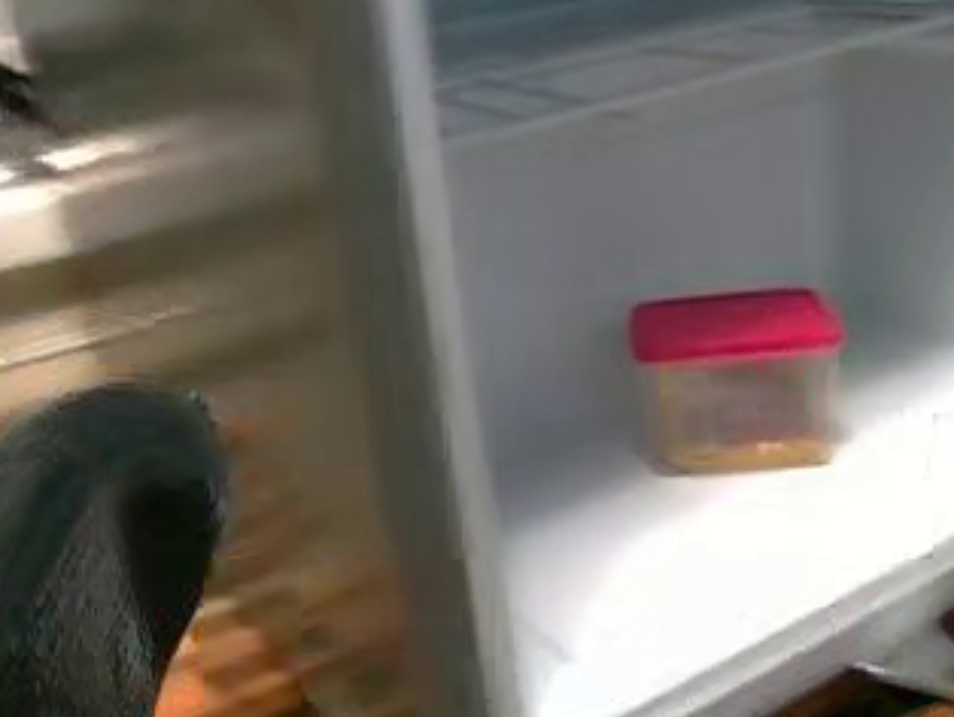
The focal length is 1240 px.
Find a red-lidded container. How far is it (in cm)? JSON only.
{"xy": [742, 363], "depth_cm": 54.0}
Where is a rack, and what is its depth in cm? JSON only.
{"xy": [545, 71], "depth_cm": 55.6}
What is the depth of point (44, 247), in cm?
70.3
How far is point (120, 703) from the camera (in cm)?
8.1
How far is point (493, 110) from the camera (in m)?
0.490
